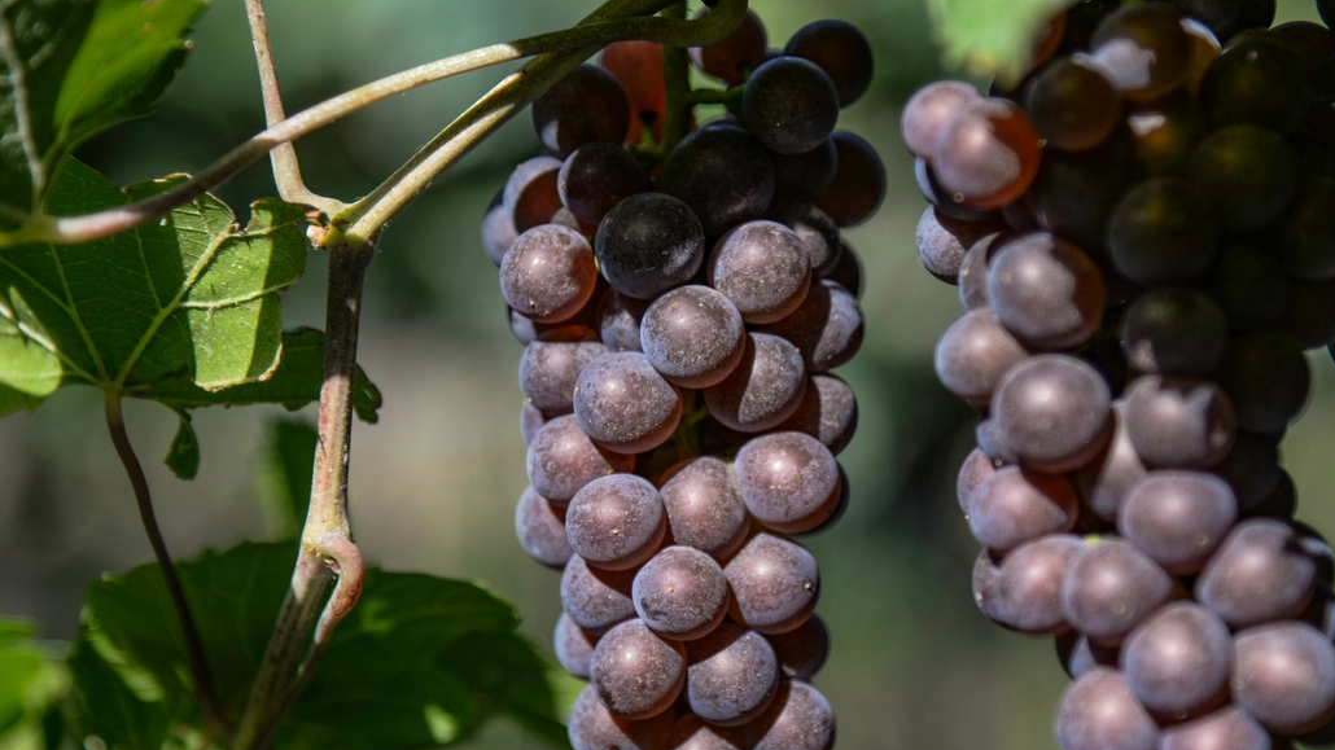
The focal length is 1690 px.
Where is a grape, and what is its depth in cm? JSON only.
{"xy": [1178, 659], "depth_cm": 23.2}
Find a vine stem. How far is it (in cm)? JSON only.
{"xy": [167, 568], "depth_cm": 31.4}
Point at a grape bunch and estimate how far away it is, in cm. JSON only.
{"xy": [688, 391], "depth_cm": 29.1}
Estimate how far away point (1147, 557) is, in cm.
23.8
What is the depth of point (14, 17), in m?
0.232
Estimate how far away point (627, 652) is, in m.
0.286
